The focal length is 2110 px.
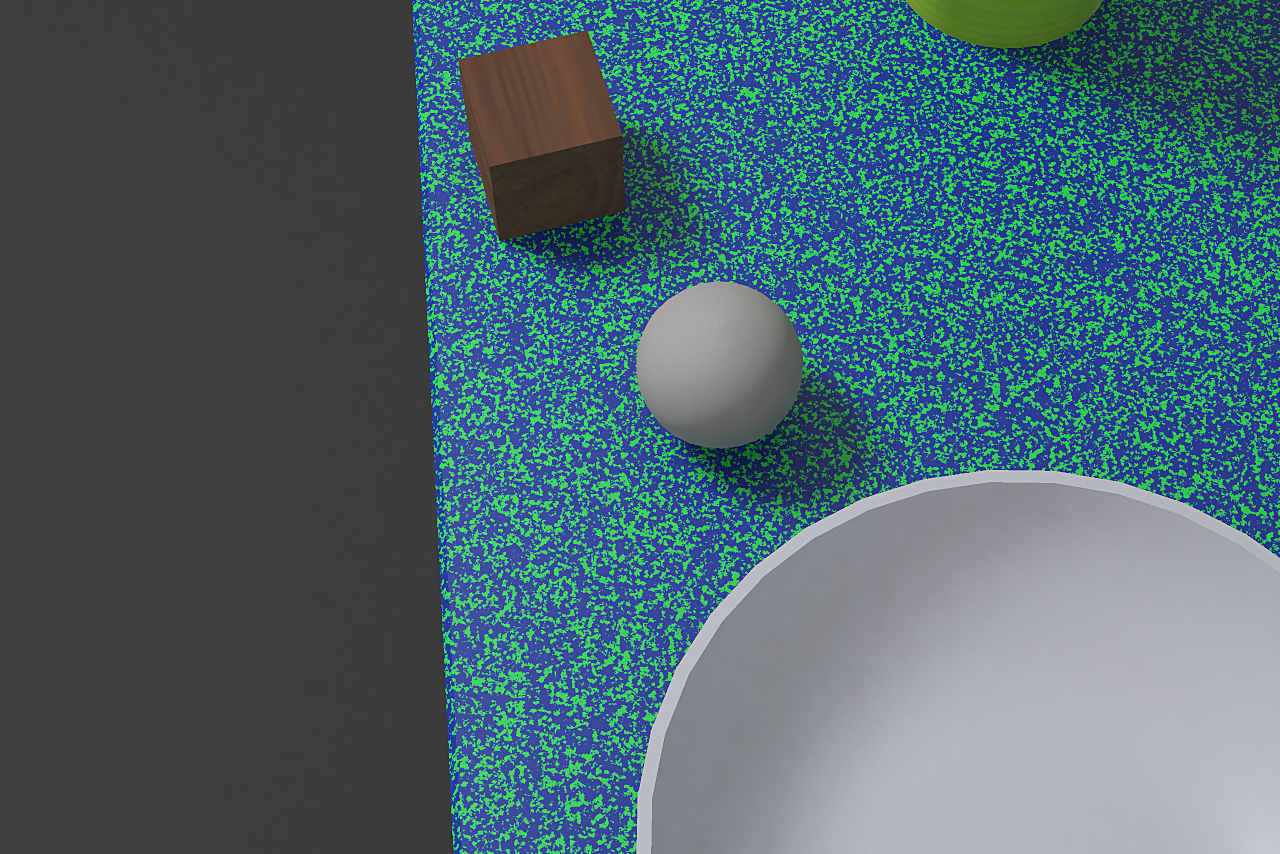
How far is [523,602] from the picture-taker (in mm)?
498

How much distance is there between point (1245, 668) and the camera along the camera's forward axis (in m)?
0.469

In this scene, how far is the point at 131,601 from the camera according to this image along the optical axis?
122.4cm

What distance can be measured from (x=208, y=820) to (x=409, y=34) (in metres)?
0.546

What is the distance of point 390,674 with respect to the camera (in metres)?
1.202

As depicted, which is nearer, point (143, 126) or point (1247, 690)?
point (1247, 690)

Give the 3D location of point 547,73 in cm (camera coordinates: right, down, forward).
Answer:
(-2.3, -8.8, 52.8)

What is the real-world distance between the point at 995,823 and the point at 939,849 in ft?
0.046

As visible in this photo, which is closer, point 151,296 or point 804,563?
point 804,563

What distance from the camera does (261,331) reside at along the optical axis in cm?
130.7

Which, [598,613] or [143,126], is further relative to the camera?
[143,126]

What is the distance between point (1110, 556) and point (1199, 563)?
0.020 m

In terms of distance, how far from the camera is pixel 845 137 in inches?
21.99

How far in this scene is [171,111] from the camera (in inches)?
54.51

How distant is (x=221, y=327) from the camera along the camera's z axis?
1.308 m

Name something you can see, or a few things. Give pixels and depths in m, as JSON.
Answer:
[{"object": "ball", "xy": [719, 365], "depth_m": 0.484}]

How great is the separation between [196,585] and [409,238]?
0.263 meters

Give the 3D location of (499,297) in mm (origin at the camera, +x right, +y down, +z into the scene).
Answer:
(-36, -33, 537)
